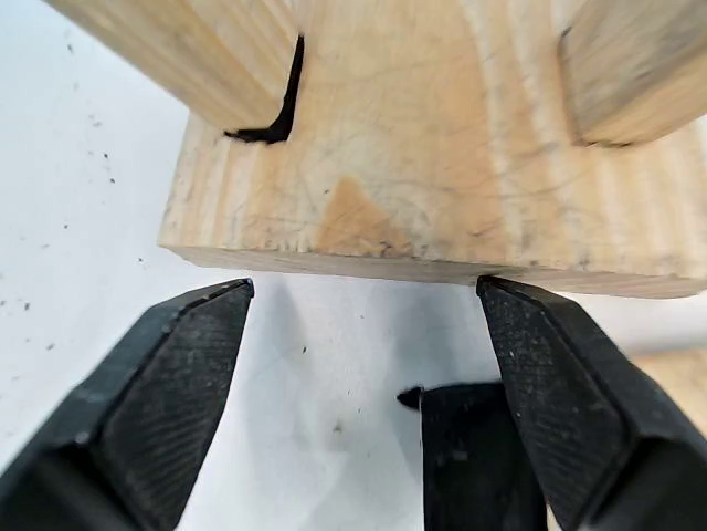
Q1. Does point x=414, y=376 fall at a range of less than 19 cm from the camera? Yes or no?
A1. yes

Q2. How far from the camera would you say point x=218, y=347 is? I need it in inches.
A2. 3.1

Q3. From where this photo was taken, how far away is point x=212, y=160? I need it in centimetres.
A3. 10.1

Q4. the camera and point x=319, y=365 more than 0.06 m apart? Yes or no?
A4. yes

